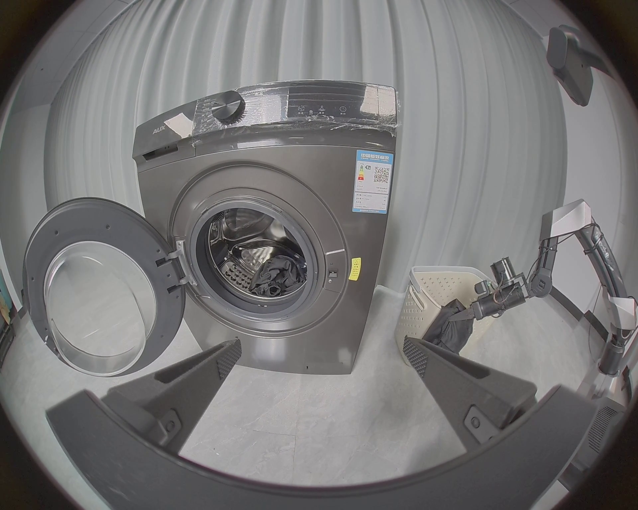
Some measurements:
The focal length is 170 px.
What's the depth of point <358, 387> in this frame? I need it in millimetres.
532 mm
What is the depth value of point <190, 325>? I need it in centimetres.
49.1 cm
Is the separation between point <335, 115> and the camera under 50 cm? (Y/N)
Y
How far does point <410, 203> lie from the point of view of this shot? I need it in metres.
0.840 m
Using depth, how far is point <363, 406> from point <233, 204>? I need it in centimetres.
72.3 cm
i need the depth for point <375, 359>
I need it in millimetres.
642 mm
